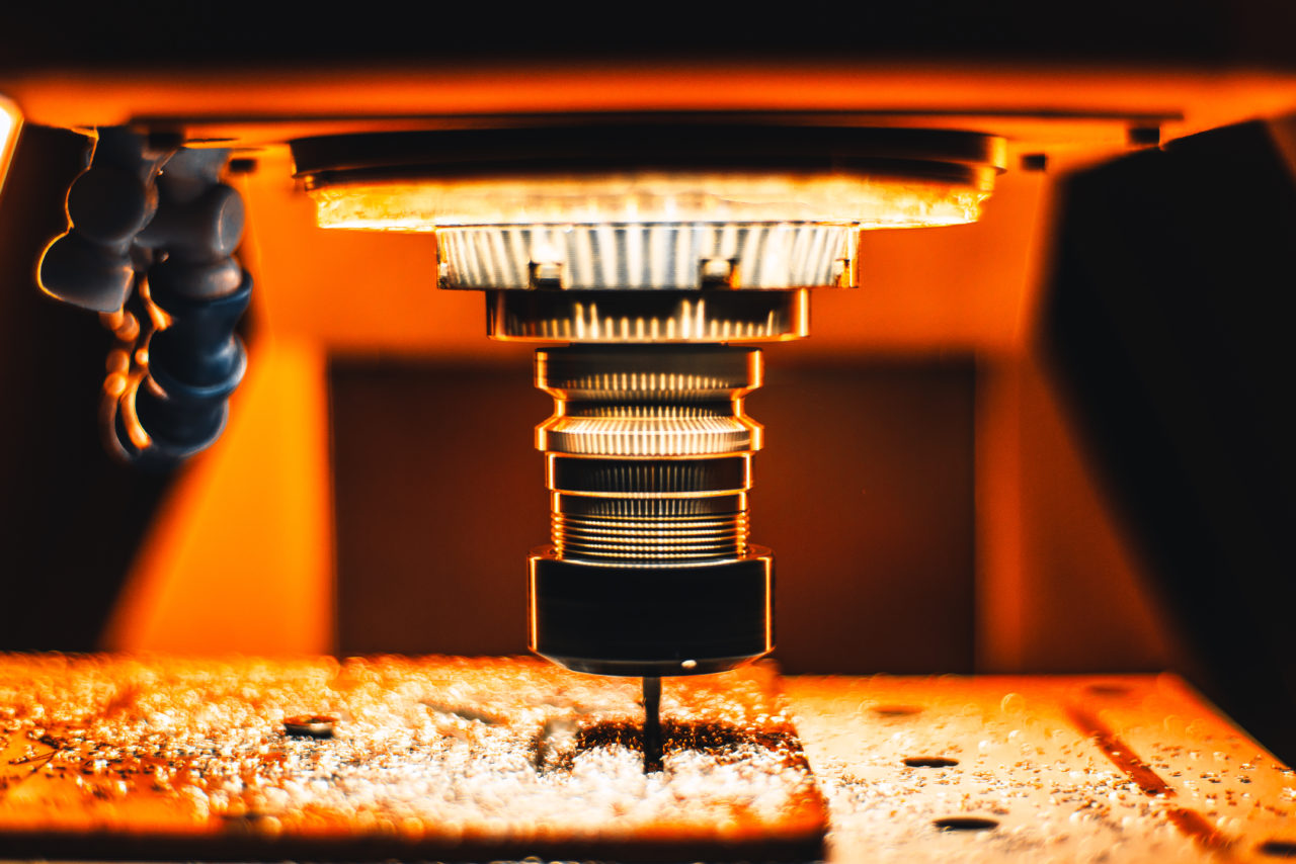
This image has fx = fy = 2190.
depth reading for the drill bit: 44.0 cm
the spot at (679,611) or the spot at (296,461) in front: the spot at (679,611)
the spot at (296,461) / the drill bit @ (652,724) distance: 19.0 cm
viewer distance to the spot at (1264,565): 53.5 cm
the spot at (1019,519) distance to camera: 58.2 cm
